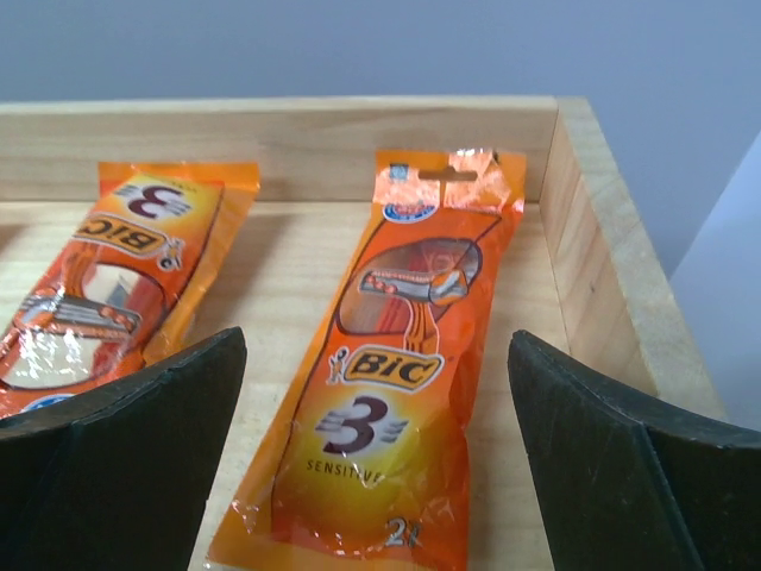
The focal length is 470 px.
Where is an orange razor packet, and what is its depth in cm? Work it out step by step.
Pixel: (109, 309)
Endpoints: (61, 252), (189, 325)
Size in the image = sqrt((189 - 61)^2 + (325 - 252)^2) = 147 px
Physical size ≈ 5.3 cm
Depth = focal length * physical size / size in the image = 470 * 5.3 / 147 = 16.9 cm
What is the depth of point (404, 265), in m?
0.185
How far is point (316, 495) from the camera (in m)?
0.132
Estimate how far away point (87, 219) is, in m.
0.183
